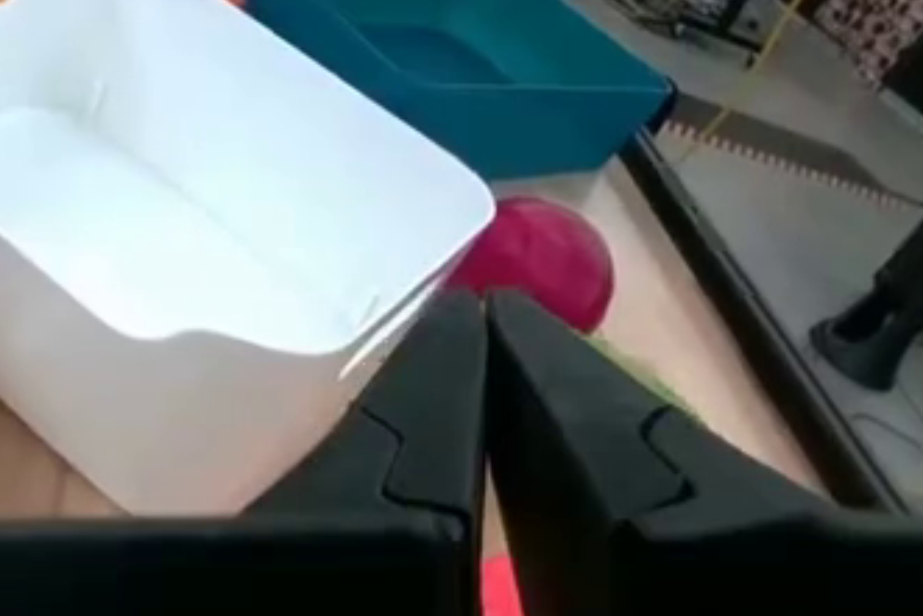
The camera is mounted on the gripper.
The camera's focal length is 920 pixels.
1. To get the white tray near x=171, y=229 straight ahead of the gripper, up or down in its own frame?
It's down.
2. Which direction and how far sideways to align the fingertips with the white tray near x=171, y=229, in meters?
0.091 m left.
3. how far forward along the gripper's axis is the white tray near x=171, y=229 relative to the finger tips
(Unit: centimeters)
21.1 cm along the approach axis.
